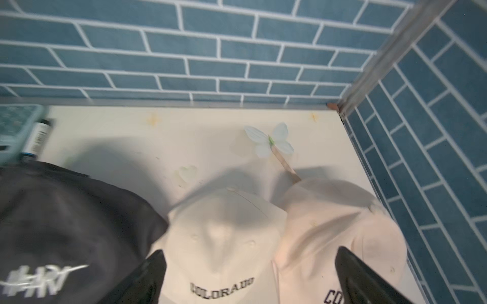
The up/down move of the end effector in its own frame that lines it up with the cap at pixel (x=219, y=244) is 8.5 cm down.
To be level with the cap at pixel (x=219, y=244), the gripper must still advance 7.3 cm.
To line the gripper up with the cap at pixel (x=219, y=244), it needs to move 3.2 cm left.
